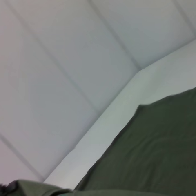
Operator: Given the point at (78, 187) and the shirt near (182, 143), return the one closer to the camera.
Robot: The shirt near (182, 143) is in front.
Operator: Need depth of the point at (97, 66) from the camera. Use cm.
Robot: It's roughly 123.8 cm from the lens.
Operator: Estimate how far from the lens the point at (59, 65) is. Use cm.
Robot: About 113.0 cm.
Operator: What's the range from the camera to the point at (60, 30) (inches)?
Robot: Approximately 46.5 in.
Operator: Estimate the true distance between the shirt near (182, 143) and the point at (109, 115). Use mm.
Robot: They're about 582 mm apart.
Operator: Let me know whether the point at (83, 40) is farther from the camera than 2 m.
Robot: No
